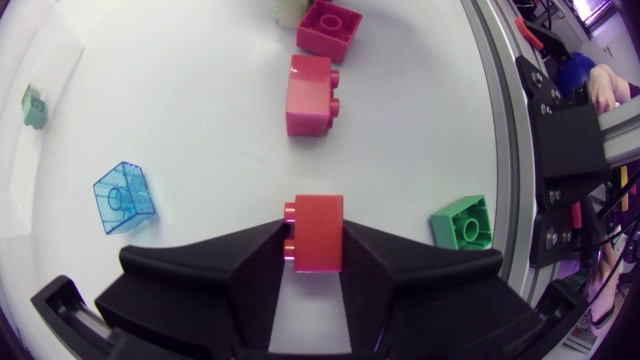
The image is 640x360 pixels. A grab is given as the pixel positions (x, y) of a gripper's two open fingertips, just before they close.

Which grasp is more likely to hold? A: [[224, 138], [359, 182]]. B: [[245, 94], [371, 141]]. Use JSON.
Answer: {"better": "B", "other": "slips"}

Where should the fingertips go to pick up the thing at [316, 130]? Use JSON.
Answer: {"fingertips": [[267, 104], [351, 109]]}

